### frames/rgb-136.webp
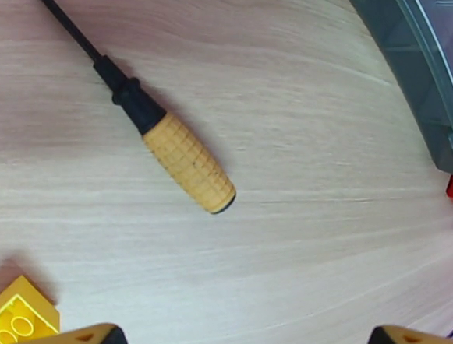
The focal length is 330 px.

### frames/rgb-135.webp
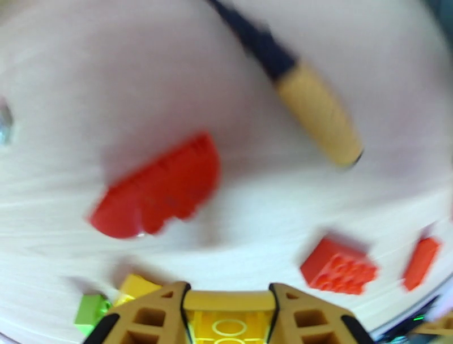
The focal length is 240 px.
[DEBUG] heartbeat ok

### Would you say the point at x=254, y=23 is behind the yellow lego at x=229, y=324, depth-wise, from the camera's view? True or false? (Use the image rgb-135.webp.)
True

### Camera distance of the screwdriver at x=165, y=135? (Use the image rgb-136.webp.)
14.5 cm

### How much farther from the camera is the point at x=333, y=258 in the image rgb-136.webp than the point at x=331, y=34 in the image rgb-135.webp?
13.7 cm

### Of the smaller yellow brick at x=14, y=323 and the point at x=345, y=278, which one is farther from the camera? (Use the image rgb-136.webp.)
The point at x=345, y=278

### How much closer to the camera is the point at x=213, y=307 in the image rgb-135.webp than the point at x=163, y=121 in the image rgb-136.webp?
7.8 cm

